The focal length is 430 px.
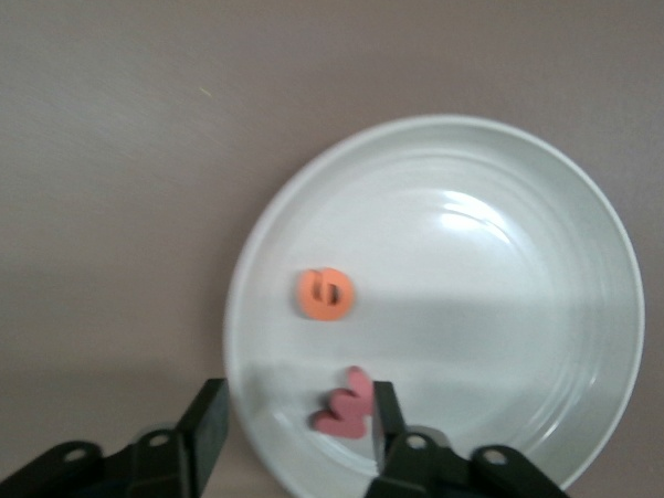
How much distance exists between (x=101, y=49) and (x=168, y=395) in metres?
0.17

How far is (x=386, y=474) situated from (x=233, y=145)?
158 millimetres

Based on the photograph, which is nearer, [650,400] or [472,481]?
[472,481]

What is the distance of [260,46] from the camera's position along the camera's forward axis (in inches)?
7.93

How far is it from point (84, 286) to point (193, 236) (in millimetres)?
56

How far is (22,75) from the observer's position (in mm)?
191

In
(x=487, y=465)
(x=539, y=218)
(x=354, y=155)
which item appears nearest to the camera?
(x=487, y=465)

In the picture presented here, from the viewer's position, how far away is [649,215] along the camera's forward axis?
230 mm

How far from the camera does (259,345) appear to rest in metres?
0.20

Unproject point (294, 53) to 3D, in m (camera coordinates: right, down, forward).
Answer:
(-0.018, -0.094, 0.204)

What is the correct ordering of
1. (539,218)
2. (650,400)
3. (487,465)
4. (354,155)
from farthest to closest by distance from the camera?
(650,400)
(539,218)
(354,155)
(487,465)

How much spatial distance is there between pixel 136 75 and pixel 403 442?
0.19 m

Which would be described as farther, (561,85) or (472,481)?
(561,85)

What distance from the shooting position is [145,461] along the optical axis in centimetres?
10.7

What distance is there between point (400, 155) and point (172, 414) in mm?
168

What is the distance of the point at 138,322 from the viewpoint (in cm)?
20.5

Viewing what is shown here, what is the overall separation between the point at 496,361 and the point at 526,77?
146 mm

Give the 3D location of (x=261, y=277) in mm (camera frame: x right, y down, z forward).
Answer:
(-33, 13, 197)

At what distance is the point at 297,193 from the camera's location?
189 mm

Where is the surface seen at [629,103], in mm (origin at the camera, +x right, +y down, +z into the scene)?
(157, -77, 224)

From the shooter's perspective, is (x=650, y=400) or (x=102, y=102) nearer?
(x=102, y=102)

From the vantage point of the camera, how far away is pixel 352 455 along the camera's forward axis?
0.21 metres

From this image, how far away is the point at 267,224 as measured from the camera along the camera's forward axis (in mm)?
185
